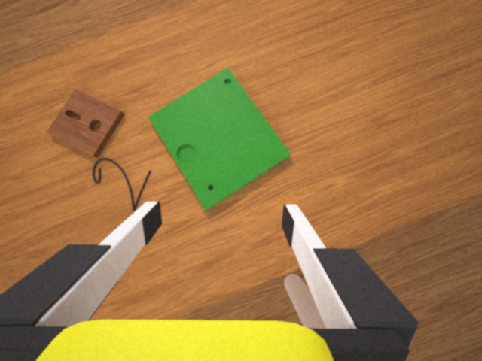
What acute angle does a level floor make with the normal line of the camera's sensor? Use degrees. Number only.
81
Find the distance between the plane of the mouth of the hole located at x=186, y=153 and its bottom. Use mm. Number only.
5
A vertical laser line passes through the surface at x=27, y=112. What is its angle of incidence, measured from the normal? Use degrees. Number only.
0
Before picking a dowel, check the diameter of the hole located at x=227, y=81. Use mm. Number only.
12
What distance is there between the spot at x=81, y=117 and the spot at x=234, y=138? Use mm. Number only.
282
